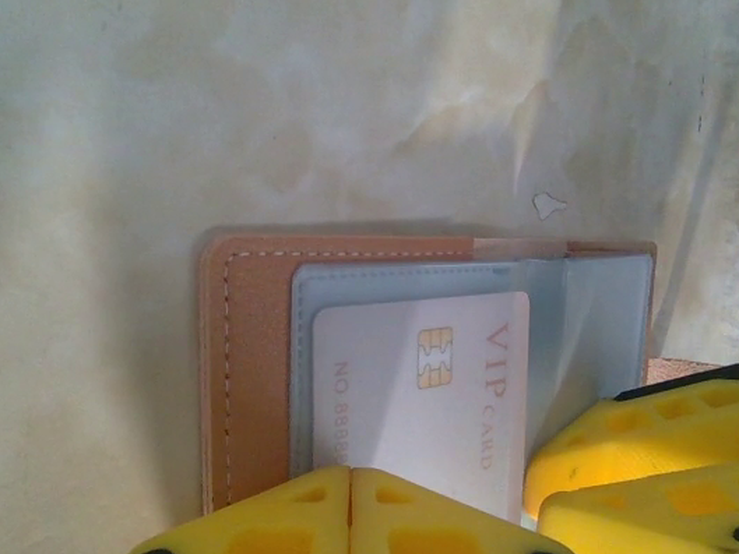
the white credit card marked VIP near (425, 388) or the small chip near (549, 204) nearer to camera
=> the white credit card marked VIP
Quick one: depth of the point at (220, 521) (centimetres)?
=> I'd estimate 7.0 cm.
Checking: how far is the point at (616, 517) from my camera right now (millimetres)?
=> Somewhere near 103 mm.
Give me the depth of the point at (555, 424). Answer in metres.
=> Depth: 0.142 m.
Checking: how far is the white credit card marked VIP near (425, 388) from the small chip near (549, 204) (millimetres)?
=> 69 mm or so.
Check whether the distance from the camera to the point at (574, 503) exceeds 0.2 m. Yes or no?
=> no
